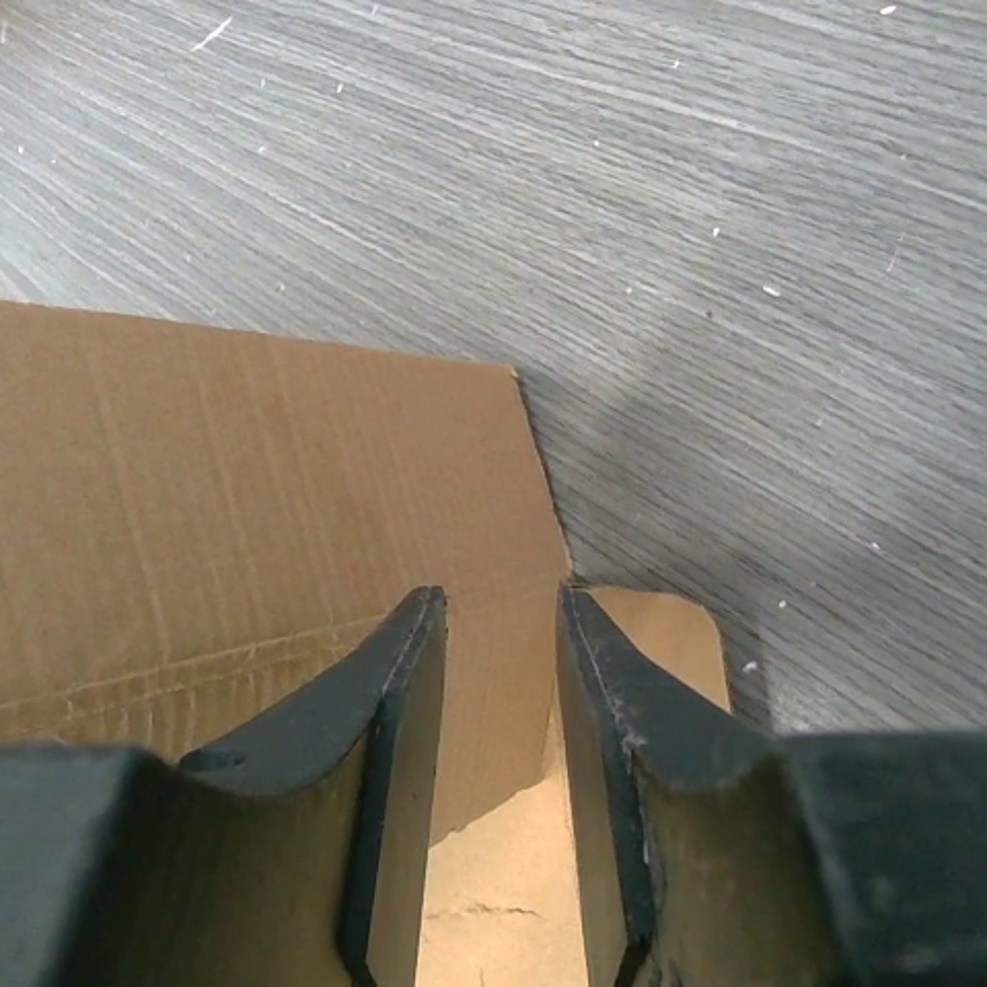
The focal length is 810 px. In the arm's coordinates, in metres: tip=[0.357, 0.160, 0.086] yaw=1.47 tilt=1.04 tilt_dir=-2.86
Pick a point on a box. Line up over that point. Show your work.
Box: pixel (134, 525)
Going straight down, the gripper lands at: (650, 584)
Error right in the image ≈ -0.036 m
Error up in the image ≈ 0.012 m
Image right, in the arm's axes = (cos(yaw), sin(yaw)) = (cos(1.47), sin(1.47)) = (0.101, 0.995)
Image up, in the arm's axes = (-sin(yaw), cos(yaw)) = (-0.995, 0.101)
Move = error right × image right + error up × image up = -0.036 × (0.101, 0.995) + 0.012 × (-0.995, 0.101) = (-0.016, -0.035) m
New position = tip + move = (0.357, 0.160) + (-0.016, -0.035) = (0.341, 0.125) m
Length of the move = √((-0.016)² + (-0.035)²) = 0.038 m
Lined up before moving (within 0.02 m)? 0.038 ≥ 0.02, so no
